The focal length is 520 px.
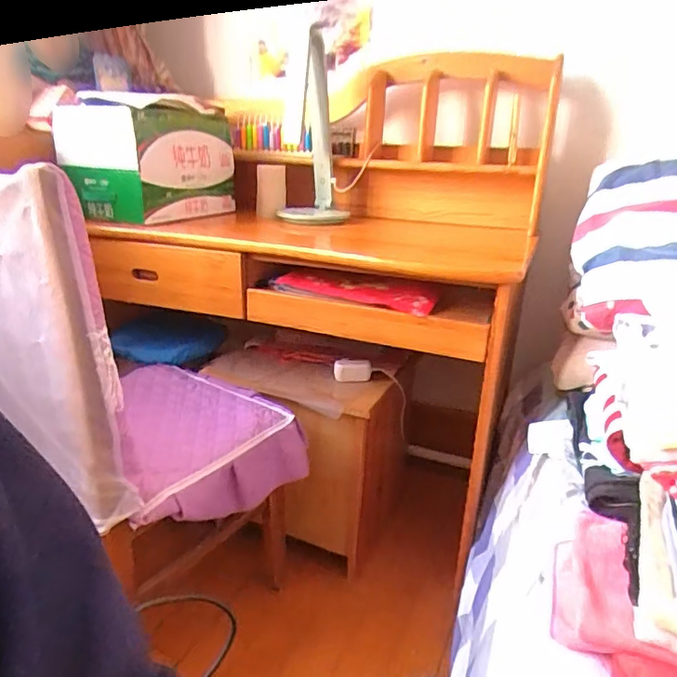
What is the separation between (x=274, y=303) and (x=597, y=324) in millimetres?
585

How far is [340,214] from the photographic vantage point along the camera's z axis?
4.301 ft

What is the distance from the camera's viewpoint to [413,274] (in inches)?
36.95

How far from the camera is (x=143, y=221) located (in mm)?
1188

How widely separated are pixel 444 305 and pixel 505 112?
2.147 feet

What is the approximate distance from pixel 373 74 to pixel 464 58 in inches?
8.94

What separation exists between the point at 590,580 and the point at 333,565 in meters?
0.78

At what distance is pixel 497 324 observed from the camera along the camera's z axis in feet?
3.00

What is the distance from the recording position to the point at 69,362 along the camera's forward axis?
25.56 inches

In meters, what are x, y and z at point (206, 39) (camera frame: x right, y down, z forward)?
(-0.384, -0.873, 1.531)

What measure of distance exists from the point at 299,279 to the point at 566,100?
72.0 centimetres

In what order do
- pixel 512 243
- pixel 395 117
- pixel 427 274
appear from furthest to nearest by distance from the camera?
pixel 395 117 → pixel 512 243 → pixel 427 274

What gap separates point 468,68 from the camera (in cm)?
116.0

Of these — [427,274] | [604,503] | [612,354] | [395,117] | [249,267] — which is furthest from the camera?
[395,117]

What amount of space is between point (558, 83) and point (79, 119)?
1074 millimetres

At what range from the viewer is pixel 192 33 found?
1465 millimetres

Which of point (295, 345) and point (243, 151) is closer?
point (295, 345)

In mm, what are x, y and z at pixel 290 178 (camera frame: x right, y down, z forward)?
(-131, -437, 1430)

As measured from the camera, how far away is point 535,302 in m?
1.30

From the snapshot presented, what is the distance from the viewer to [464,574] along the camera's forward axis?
3.360 ft

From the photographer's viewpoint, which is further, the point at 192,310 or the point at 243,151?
the point at 243,151

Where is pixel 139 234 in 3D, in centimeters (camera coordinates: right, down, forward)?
(-43.7, -22.7, 114.9)

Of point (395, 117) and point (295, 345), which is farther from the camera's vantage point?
point (395, 117)
